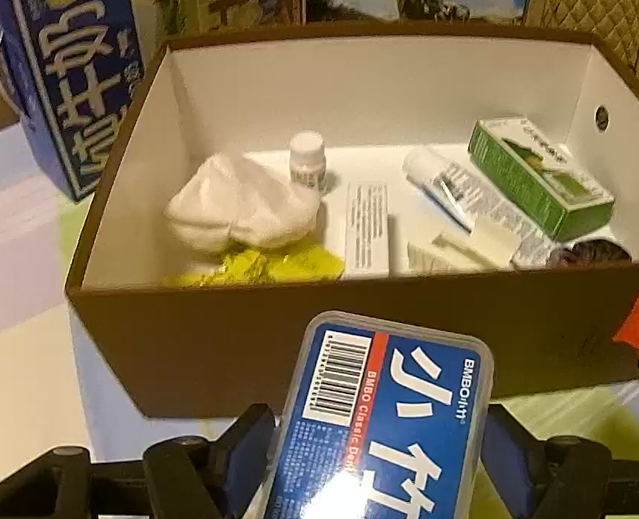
- the surface at column 379, row 140 camera distance: 45.7 cm
- the surface at column 623, row 429 depth beyond the surface at column 278, row 334: 4.3 cm
- camera-to-surface at column 45, row 68 distance: 34.7 cm
- larger camera distance the surface at column 359, row 47 or the surface at column 549, row 511: the surface at column 359, row 47
- camera depth of the surface at column 74, row 225: 41.8 cm
- the surface at column 359, row 47 to the surface at column 74, row 225 straight line: 26.3 cm
